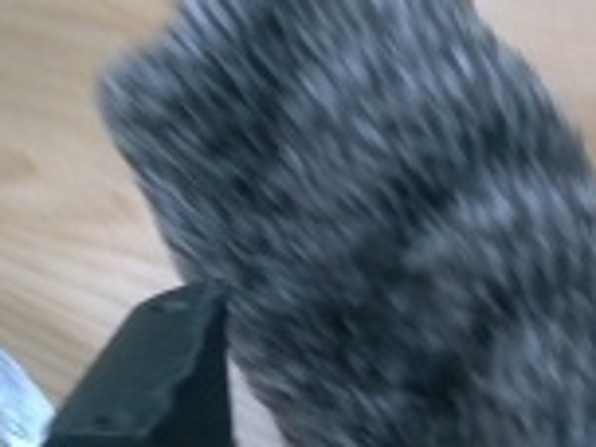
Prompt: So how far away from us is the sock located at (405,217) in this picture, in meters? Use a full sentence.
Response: The sock located at (405,217) appears at a camera distance of 0.096 meters.

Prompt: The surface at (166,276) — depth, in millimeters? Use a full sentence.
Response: The surface at (166,276) lies at roughly 203 millimeters from the camera.

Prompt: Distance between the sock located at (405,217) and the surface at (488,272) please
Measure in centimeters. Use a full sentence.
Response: The Euclidean distance from the sock located at (405,217) to the surface at (488,272) measures 1.2 centimeters.

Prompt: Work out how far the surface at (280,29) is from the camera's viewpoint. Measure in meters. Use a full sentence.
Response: Looking through the camera, the surface at (280,29) is about 0.101 meters away.

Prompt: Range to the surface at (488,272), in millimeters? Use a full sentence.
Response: From where the picture was taken, the surface at (488,272) is about 91 millimeters away.

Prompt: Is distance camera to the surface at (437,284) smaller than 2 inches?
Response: nope

